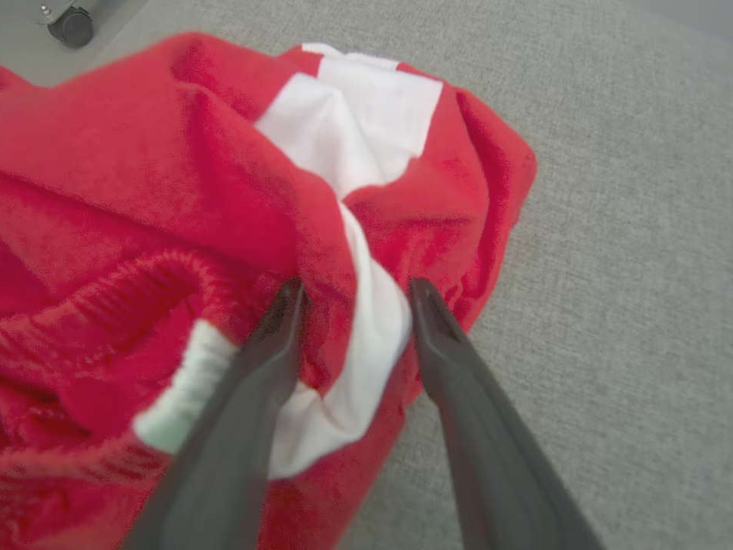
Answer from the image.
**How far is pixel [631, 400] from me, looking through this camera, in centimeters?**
approximately 11.9 cm

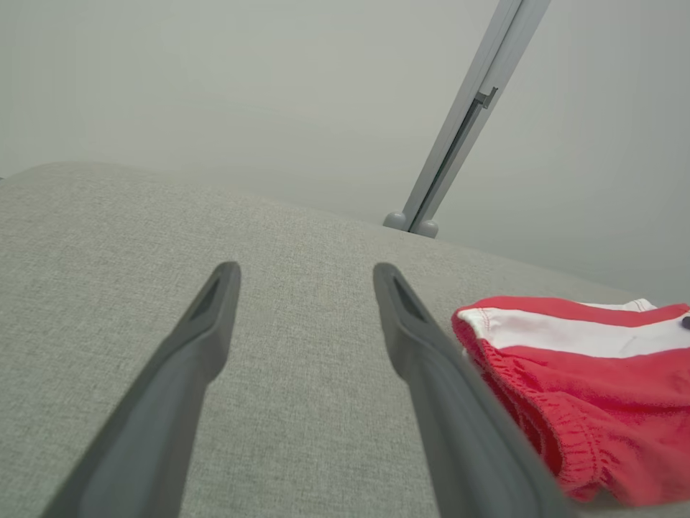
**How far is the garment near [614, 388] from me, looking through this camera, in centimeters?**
approximately 23.4 cm

